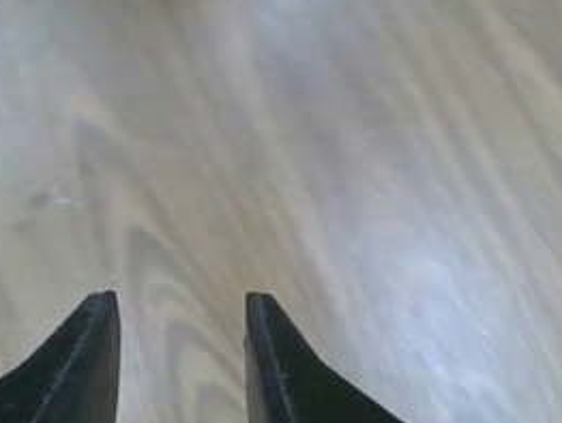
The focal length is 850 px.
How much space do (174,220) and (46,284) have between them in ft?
0.144

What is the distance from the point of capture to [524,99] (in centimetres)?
25.2

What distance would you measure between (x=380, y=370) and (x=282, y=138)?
0.075 meters

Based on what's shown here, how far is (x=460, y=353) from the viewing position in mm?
255

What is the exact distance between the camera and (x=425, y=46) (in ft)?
0.820

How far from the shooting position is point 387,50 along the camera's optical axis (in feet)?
0.819

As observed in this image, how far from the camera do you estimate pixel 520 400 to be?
0.256m

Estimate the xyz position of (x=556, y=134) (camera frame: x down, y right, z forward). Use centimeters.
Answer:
(-2.3, 8.0, 25.2)

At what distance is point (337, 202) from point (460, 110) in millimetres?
45

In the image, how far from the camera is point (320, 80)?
250mm

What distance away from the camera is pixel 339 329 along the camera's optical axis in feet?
0.831

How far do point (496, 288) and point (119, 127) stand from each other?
12.1 centimetres

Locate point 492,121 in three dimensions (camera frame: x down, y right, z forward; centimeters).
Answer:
(-2.6, 6.1, 25.2)

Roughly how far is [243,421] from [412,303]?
2.43 inches

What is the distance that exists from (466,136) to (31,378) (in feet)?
0.582

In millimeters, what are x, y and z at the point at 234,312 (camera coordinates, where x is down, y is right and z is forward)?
(30, -14, 252)

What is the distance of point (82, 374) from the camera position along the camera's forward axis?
10.5 centimetres

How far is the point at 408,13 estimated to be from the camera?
0.818 ft
